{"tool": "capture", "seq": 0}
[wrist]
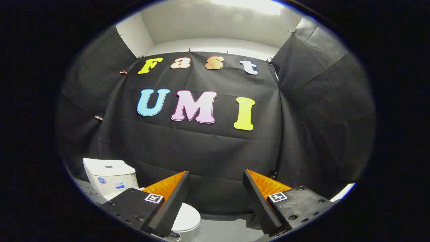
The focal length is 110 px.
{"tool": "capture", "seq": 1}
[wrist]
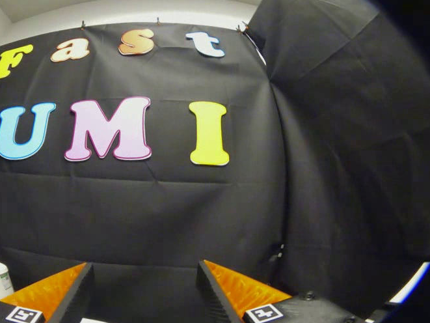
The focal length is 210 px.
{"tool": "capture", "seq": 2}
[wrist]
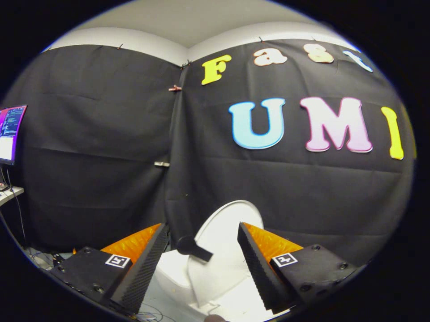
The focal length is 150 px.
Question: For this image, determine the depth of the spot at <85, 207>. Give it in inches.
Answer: approx. 22.4 inches

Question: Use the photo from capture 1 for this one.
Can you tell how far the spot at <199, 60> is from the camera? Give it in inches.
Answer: approx. 40.8 inches

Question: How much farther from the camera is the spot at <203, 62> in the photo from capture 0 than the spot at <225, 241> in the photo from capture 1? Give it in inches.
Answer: 12.0 inches

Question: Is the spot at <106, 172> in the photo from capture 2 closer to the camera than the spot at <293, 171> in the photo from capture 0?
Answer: no

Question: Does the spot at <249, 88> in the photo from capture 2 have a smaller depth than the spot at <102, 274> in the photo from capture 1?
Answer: no

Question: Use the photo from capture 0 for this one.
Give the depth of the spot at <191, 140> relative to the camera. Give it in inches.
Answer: approx. 31.6 inches

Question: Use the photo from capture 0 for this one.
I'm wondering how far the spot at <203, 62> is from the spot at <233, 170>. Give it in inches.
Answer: approx. 50.7 inches

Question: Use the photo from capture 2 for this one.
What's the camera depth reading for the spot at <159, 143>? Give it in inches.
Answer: approx. 40.9 inches

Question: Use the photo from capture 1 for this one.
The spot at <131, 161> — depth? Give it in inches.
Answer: approx. 30.3 inches

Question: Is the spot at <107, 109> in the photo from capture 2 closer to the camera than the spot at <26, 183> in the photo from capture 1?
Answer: no

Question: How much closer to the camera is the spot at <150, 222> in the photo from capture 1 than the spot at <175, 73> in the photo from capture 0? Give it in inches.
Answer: 11.8 inches

